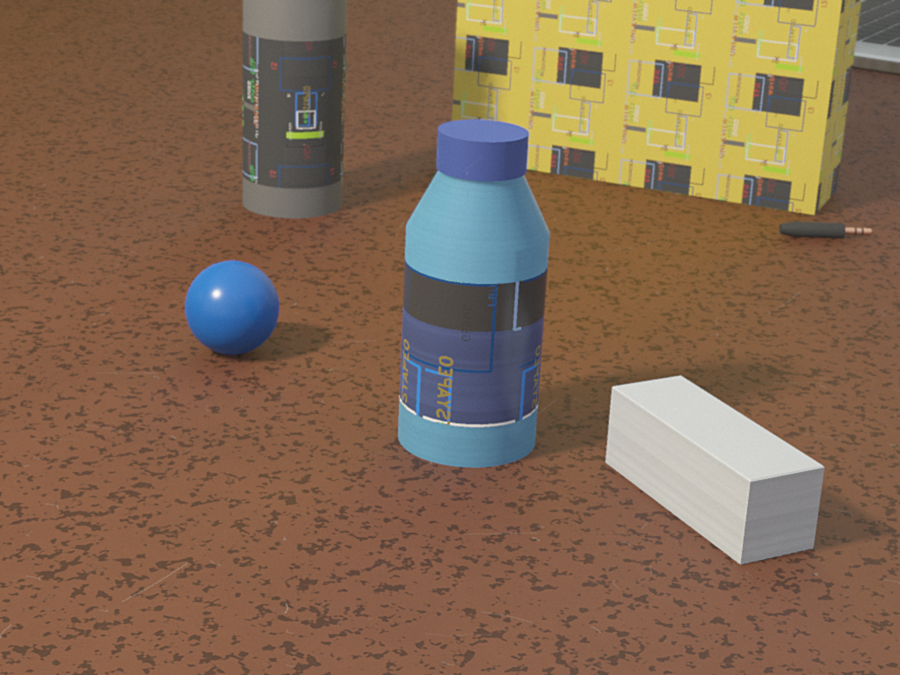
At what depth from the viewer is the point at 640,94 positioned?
2.948ft

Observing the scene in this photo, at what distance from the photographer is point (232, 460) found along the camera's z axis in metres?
0.575

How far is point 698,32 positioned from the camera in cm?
87.5

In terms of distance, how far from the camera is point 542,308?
0.576m

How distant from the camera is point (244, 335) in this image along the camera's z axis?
2.126ft

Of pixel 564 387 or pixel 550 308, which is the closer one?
pixel 564 387

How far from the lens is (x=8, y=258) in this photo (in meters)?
0.759

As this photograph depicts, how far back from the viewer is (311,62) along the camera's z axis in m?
0.810

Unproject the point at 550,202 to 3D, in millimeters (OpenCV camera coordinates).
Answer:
(52, -70, 882)

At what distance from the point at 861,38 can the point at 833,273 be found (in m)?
0.547

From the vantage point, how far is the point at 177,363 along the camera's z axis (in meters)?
0.653

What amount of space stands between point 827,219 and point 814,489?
1.236 feet

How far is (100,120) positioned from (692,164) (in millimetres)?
347

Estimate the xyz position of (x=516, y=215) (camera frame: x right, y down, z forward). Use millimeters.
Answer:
(22, -40, 556)

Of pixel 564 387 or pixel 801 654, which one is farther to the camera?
pixel 564 387

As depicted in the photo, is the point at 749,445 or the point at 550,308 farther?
the point at 550,308

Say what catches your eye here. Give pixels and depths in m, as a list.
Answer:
- plug [820, 229]: 0.841 m
- bottle [474, 302]: 0.557 m

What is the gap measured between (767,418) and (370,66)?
609 millimetres
